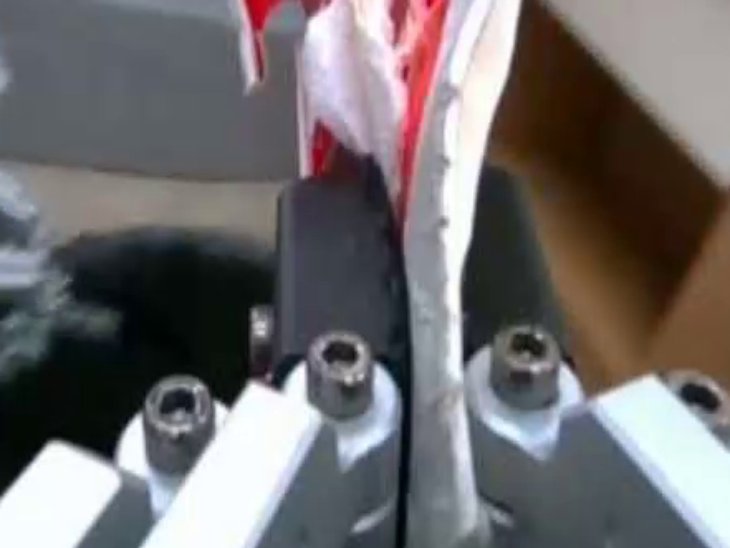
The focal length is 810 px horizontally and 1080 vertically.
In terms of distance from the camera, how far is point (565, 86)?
121.4 cm

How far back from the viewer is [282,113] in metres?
1.01

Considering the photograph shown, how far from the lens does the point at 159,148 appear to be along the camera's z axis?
0.95 metres

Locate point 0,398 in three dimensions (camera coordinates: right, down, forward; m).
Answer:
(-0.153, 0.039, 0.335)

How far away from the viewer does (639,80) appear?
0.91 metres

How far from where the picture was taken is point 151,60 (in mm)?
892

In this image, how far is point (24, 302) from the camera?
0.33 metres

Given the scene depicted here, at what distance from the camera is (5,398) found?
1.106ft

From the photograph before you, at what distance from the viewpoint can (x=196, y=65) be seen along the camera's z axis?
0.92m

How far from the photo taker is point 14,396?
0.34 meters
